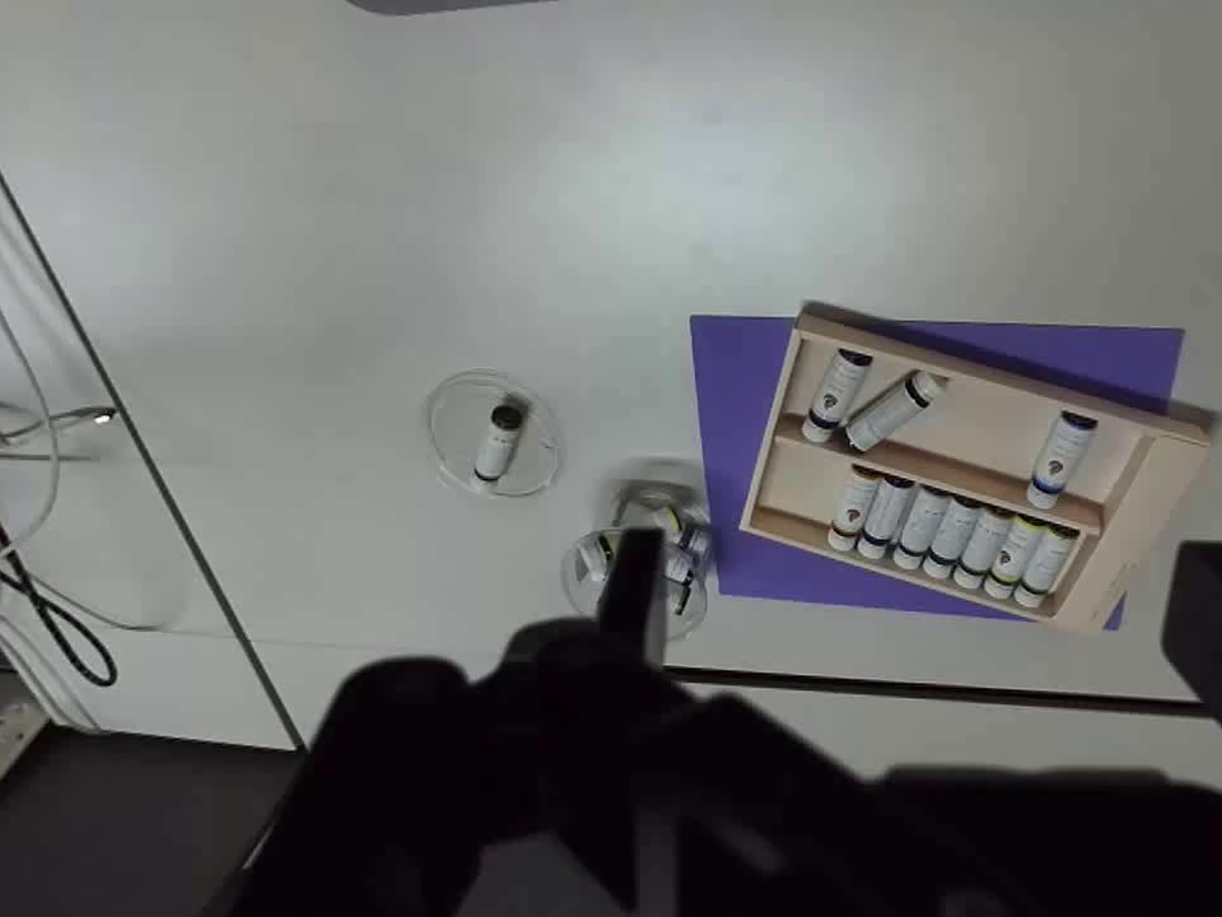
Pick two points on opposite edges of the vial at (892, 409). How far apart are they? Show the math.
Real span ≈ 7.6 cm
Edges: (849, 442), (935, 377)
Apparent span = √((935 − 849)² + (442 − 377)²) = 108 px
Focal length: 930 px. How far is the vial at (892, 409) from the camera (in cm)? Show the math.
Distance from the camera = focal length × real span ÷ apparent span = 930 × 7.6 ÷ 108 = 65.4 cm
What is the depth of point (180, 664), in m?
1.015
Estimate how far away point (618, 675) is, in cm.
11.1
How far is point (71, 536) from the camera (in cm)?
92.4
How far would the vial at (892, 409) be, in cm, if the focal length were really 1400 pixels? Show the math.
Distance from the camera = focal length × real span ÷ apparent span = 1400 × 7.6 ÷ 108 = 98.5 cm
